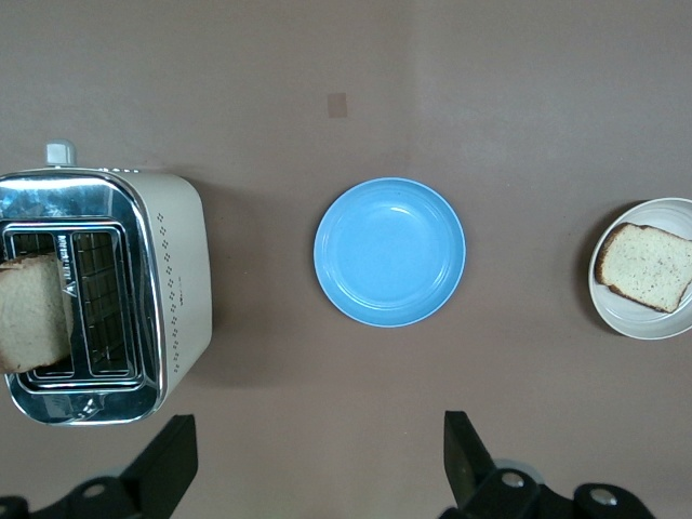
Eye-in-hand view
<question>What's the left-right separation from the fingertips to the toaster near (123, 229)? Report lengths in inches.</question>
<answer>7.6 inches to the left.</answer>
<question>What's the left-right separation from the fingertips to the blue plate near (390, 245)? Report lengths in inches.</question>
<answer>2.6 inches to the right.</answer>
<question>How far is the blue plate in front of your fingers, counting only the gripper's forward direction? Report lengths in inches.</question>
<answer>15.9 inches.</answer>
